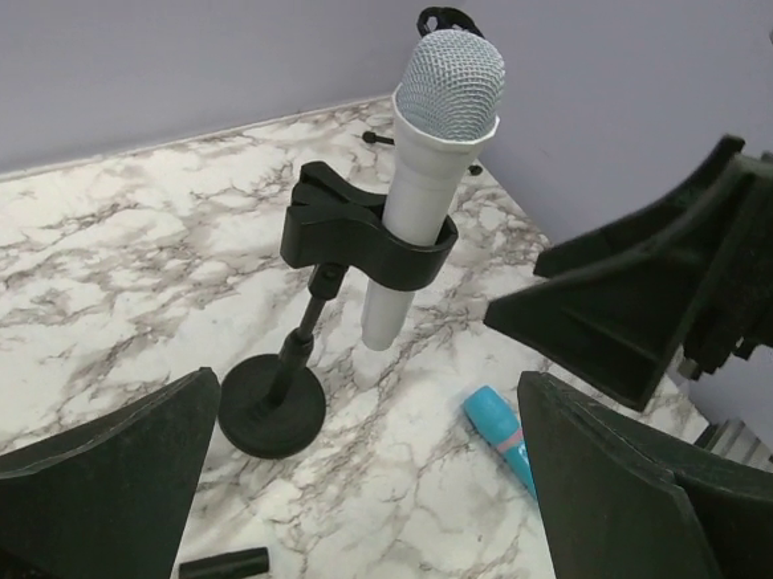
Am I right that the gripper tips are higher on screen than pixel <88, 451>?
Yes.
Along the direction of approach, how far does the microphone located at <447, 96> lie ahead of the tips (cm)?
Approximately 12.5 cm.
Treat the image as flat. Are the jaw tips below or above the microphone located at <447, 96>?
The jaw tips appear below the microphone located at <447, 96> in the image.
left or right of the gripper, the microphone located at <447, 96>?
Pretty sure it's right.
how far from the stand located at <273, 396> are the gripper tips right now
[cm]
That's about 37.4 cm.
